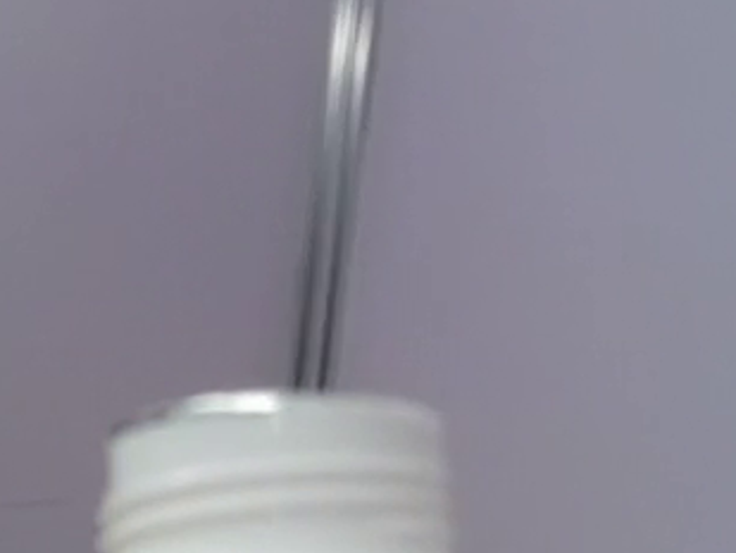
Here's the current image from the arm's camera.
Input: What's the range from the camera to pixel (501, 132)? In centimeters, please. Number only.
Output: 93.4
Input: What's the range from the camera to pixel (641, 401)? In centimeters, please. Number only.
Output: 81.8
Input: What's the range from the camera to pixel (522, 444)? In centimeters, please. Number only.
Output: 89.3
